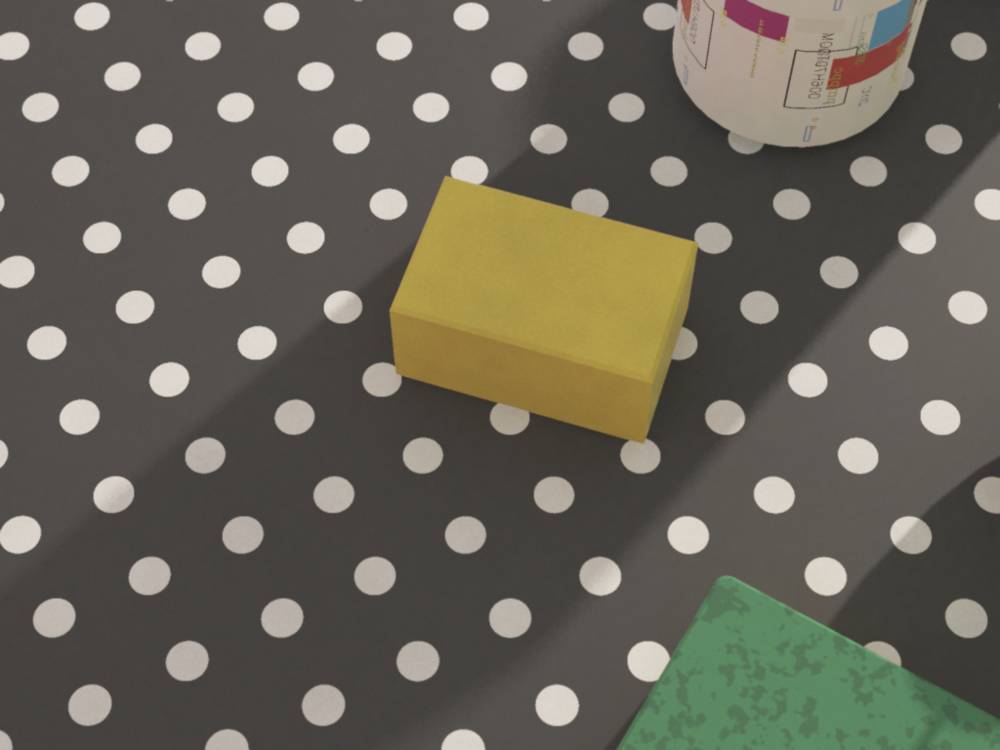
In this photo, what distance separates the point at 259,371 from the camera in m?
0.49

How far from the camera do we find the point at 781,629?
424 millimetres

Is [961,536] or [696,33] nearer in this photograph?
[961,536]

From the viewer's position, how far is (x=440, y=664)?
449 mm

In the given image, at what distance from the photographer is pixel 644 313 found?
45.7 cm

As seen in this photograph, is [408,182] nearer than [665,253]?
No

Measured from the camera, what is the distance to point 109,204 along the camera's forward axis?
1.687 ft

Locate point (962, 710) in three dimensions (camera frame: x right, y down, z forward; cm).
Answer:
(10.2, 7.4, 41.5)

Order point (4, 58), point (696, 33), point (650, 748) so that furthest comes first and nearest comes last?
point (4, 58) > point (696, 33) > point (650, 748)

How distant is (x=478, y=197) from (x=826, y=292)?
9.8 centimetres

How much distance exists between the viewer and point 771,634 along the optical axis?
42.4 cm

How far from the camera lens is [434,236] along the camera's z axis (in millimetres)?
469

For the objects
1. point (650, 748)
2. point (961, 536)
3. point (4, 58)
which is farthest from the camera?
point (4, 58)

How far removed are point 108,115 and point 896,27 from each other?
0.712 feet

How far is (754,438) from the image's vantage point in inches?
18.84

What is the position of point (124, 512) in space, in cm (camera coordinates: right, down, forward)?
(-9.3, 3.4, 46.8)

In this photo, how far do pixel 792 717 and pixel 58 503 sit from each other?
0.617 ft

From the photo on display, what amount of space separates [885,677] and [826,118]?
0.531ft

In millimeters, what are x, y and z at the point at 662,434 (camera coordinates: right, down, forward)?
(41, 15, 479)

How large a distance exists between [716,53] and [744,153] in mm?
35

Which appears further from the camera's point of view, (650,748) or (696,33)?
(696,33)

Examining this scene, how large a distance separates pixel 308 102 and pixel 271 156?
0.02 meters

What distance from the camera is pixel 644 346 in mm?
453
